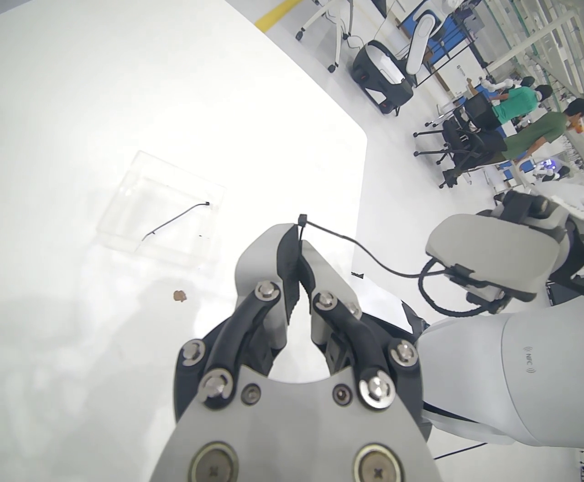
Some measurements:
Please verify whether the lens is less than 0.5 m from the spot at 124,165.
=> yep
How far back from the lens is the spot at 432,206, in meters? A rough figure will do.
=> 2.4
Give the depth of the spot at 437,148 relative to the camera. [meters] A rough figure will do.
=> 3.1
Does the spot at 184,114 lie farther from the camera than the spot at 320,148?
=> nope
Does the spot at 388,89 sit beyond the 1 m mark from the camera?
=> yep
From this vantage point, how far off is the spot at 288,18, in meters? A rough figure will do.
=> 1.9
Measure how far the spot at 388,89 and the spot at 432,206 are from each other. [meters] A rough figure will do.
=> 1.3
